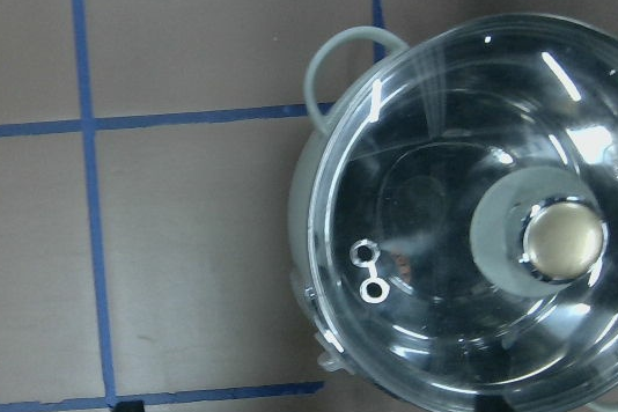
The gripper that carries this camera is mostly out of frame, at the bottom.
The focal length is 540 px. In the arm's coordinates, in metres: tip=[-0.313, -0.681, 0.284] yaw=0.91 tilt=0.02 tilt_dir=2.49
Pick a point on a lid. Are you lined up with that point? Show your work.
Lid: at (528, 286)
Going straight down, the gripper lands at: (280, 259)
Error right in the picture ≈ 0.127 m
Error up in the picture ≈ 0.011 m, after correcting for the viewing angle (in raw pixels, the point is below the landing spot)
Picture right, in the arm's axes = (cos(yaw), sin(yaw)) = (cos(0.91), sin(0.91)) = (0.614, 0.790)
Picture up, in the arm's axes = (-sin(yaw), cos(yaw)) = (-0.790, 0.614)
Move = error right × picture right + error up × picture up = 0.127 × (0.614, 0.790) + 0.011 × (-0.790, 0.614) = (0.069, 0.107) m
New position = tip + move = (-0.313, -0.681) + (0.069, 0.107) = (-0.244, -0.574) m
Length of the move = √(0.069² + 0.107²) = 0.127 m
Lined up (within 0.02 m)? 0.127 ≥ 0.02, so no
